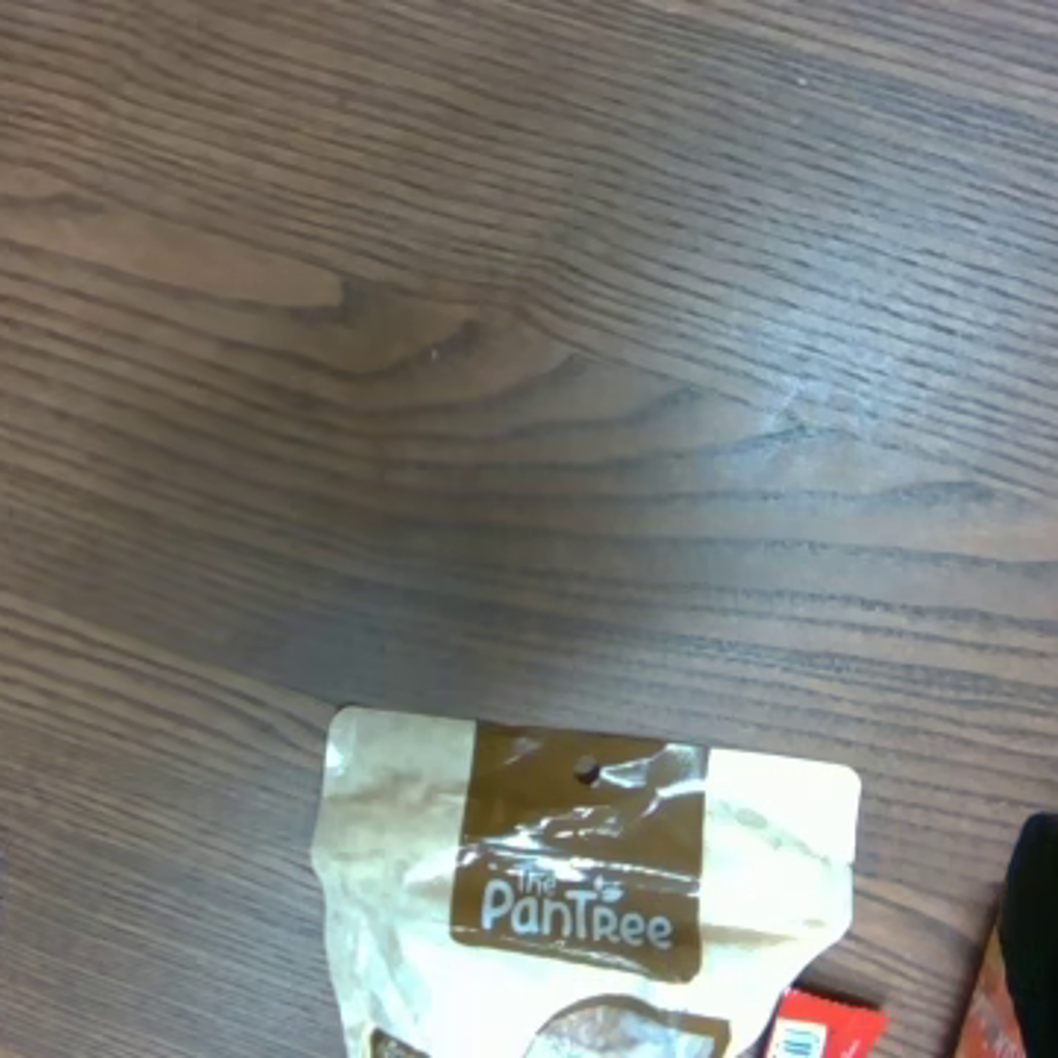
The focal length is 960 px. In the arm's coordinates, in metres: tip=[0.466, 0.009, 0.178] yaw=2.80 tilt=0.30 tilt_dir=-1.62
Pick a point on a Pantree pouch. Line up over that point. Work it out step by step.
Pantree pouch: at (586, 883)
Where the gripper would land: (537, 545)
Error right in the picture ≈ 0.017 m
Error up in the picture ≈ -0.093 m
Picture right, in the arm's axes = (cos(yaw), sin(yaw)) = (cos(2.80), sin(2.80)) = (-0.942, 0.335)
Picture up, in the arm's axes = (-sin(yaw), cos(yaw)) = (-0.335, -0.942)
Move = error right * picture right + error up * picture up = 0.017 * (-0.942, 0.335) + (-0.093) * (-0.335, -0.942) = (0.015, 0.093) m
New position = tip + move = (0.466, 0.009) + (0.015, 0.093) = (0.481, 0.102) m
Length of the move = sqrt(0.015^2 + 0.093^2) = 0.094 m
Lined up to begin with (within 0.02 m)? 0.094 >= 0.02, so no
